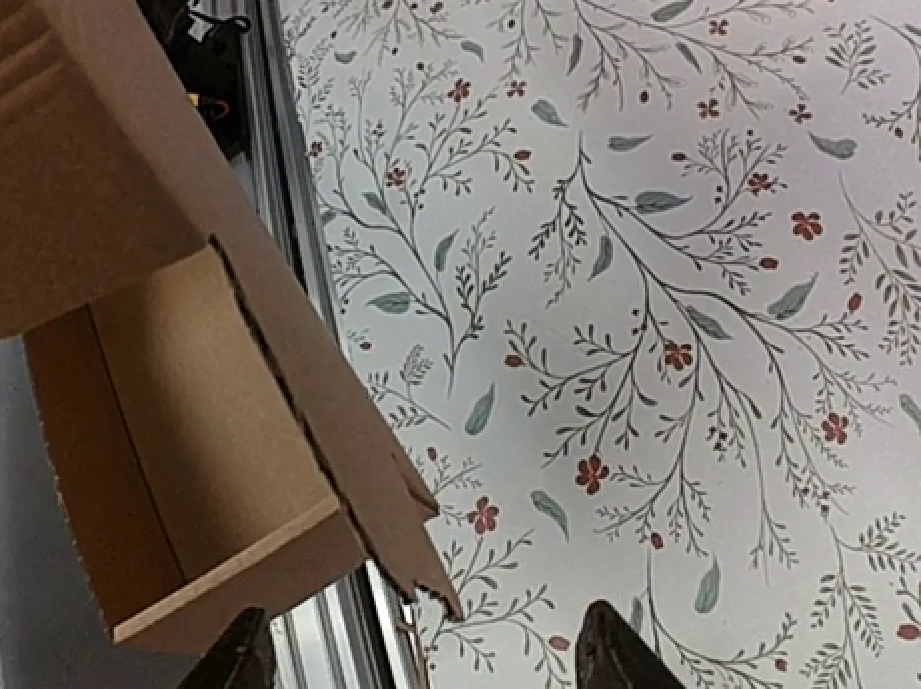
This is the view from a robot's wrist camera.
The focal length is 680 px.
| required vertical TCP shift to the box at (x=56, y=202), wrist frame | up by 6.6 centimetres |
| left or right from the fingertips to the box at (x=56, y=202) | left |
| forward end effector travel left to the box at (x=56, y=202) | 0.7 centimetres |
